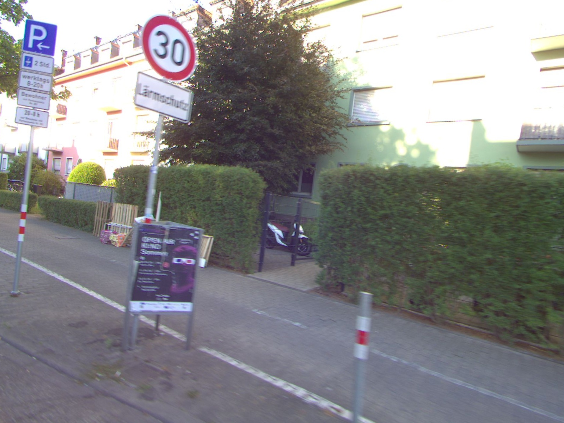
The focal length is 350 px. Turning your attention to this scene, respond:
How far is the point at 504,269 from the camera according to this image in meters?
4.85

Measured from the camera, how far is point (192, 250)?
362cm

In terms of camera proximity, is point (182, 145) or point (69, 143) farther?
point (69, 143)

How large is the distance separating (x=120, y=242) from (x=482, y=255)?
891 centimetres

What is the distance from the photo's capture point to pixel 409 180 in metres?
5.61

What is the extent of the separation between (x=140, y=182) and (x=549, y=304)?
9513mm

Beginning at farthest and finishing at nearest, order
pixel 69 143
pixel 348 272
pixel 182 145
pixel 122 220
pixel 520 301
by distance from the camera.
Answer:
pixel 69 143
pixel 182 145
pixel 122 220
pixel 348 272
pixel 520 301

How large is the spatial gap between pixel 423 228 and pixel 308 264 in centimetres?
467

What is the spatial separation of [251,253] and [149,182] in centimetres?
401

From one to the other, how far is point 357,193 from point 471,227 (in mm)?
1850

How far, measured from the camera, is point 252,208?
778 cm

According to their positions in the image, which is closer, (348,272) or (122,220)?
(348,272)

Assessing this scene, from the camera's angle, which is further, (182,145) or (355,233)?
(182,145)

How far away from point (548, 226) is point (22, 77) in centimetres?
723

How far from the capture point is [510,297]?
479cm

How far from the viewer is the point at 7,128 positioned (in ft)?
125

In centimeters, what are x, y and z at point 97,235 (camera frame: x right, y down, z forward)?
(-588, 74, 1111)

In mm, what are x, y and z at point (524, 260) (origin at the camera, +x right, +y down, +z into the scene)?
(3287, 639, 4682)

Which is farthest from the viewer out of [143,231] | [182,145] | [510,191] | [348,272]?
[182,145]

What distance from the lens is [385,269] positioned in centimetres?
607

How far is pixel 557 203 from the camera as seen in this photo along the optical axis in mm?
4430

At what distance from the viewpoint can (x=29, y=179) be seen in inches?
1175

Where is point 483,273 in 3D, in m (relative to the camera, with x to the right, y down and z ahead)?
(3.00, 0.89, 5.15)
